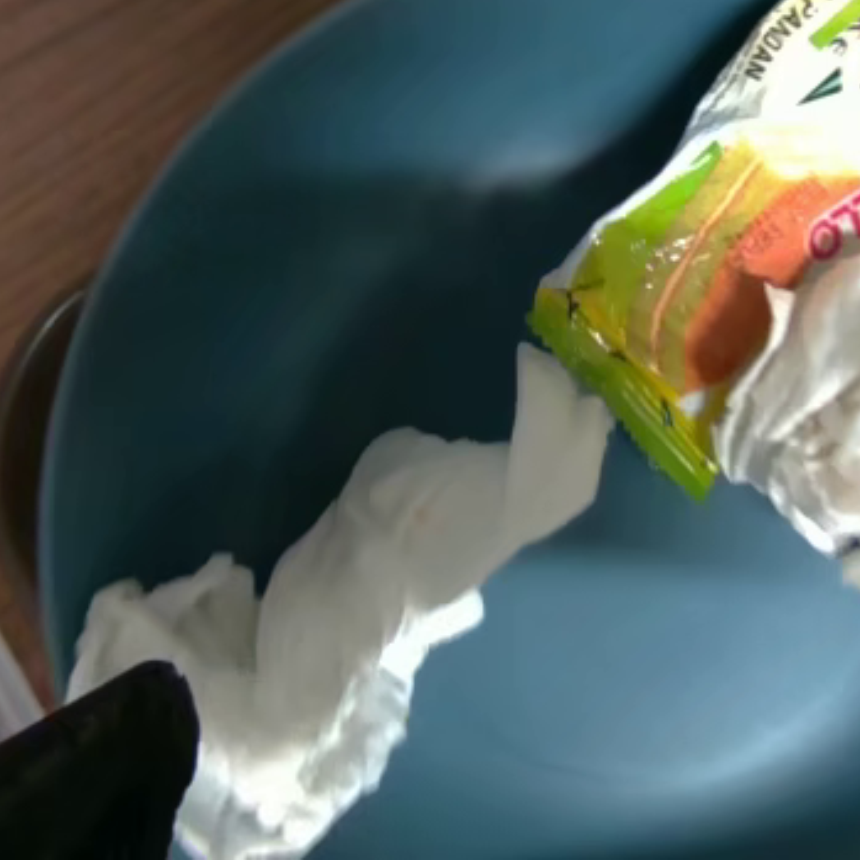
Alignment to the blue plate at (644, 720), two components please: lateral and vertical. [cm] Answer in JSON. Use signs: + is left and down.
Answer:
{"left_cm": -2.4, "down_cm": 6.2}
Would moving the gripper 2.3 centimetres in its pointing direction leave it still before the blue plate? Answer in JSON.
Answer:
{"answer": true}
